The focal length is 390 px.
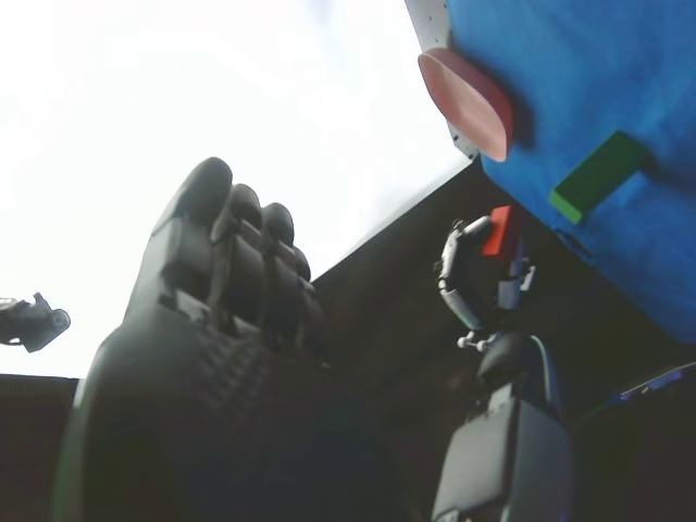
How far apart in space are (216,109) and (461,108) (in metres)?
0.295

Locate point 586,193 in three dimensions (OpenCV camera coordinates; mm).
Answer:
(152, -68, 242)

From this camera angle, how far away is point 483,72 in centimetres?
33.4

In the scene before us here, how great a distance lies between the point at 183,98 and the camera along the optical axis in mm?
416

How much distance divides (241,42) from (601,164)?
376 millimetres

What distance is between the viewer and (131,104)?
396 mm

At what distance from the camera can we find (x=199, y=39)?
0.376m

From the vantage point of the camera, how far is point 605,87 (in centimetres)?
22.2

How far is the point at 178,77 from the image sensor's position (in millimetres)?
396

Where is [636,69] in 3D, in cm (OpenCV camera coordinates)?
(15.1, -12.2, 19.4)

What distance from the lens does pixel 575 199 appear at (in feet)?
0.796

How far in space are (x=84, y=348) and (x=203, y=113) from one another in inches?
18.40

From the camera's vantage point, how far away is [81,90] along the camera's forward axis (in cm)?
36.5

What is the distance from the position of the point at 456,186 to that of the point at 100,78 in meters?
0.606

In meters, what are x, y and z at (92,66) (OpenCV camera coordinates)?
(-0.259, -0.225, 0.354)

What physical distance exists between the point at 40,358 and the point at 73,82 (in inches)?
18.50

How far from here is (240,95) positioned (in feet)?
1.459
